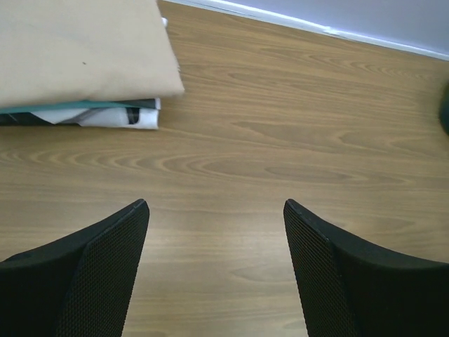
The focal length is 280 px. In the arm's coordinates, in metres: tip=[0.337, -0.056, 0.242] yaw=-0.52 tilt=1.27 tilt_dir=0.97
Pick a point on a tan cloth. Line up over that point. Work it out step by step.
Tan cloth: at (69, 50)
Spot straight below the gripper: (178, 251)
Offset right in the image ≈ -0.142 m
Offset up in the image ≈ 0.200 m
Image right, in the arm's axes = (cos(yaw), sin(yaw)) = (cos(-0.52), sin(-0.52)) = (0.868, -0.497)
Image up, in the arm's axes = (-sin(yaw), cos(yaw)) = (0.497, 0.868)
Move = offset right * image right + offset up * image up = -0.142 * (0.868, -0.497) + 0.200 * (0.497, 0.868) = (-0.024, 0.244) m
Target = tip + move = (0.337, -0.056) + (-0.024, 0.244) = (0.313, 0.188) m
Length of the move = sqrt((-0.024)^2 + 0.244^2) = 0.245 m
Already lined up (within 0.02 m)? 0.245 >= 0.02, so no
